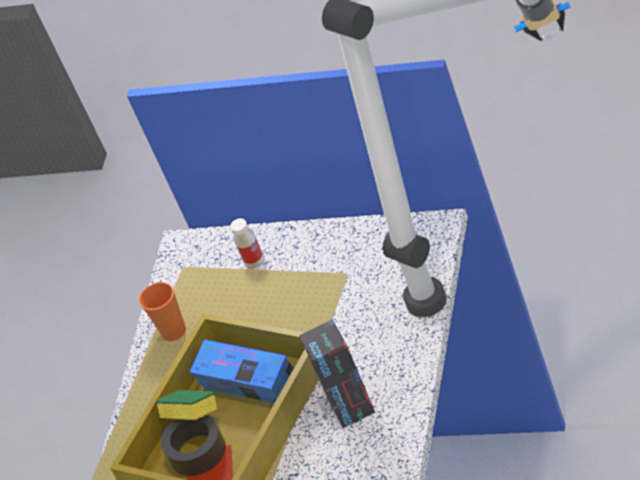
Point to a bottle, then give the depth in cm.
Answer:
(247, 244), 447.3 cm

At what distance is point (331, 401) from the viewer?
13.503 feet

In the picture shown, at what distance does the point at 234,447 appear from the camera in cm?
421.1

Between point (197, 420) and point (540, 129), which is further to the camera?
point (540, 129)

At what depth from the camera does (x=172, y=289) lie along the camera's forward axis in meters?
4.39

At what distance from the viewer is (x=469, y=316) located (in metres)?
4.90

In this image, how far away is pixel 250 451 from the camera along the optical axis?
4.10m

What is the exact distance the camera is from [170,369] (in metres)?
4.29

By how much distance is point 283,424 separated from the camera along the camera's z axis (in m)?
4.17

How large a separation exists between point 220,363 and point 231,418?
10.5cm

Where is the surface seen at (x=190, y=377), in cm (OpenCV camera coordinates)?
(-24.8, 26.3, 434.2)

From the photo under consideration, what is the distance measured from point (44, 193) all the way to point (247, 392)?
82.37 inches

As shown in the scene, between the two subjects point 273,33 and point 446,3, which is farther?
point 273,33

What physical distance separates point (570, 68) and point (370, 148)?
6.643ft

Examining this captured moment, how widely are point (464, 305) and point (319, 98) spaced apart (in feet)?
2.17

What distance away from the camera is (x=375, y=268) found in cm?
442.8

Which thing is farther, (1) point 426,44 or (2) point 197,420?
(1) point 426,44

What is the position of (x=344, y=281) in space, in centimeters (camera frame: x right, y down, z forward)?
(4.8, 8.1, 442.6)
